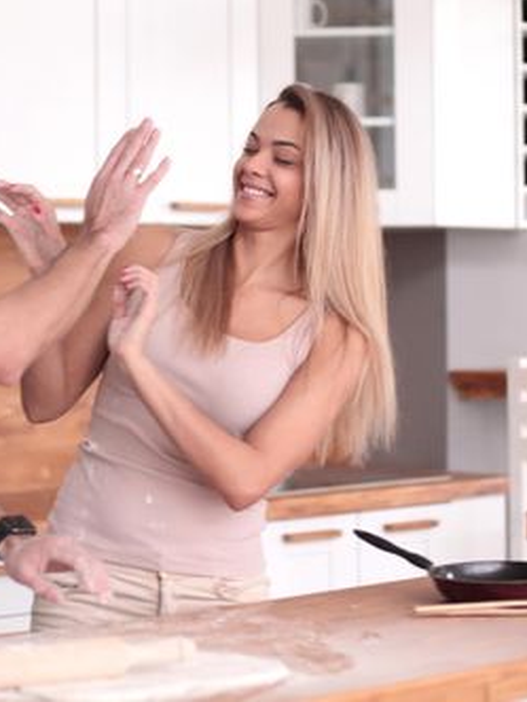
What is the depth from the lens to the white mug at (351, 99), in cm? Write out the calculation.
Opposite edges: (360, 82), (360, 117)
Real size parallel to the image plane ≈ 10.4 cm
Apparent size = 117 − 82 = 35 px
Focal length ≈ 1770 px
Depth = focal length × real size / apparent size = 1770 × 10.4 / 35 = 525.9 cm
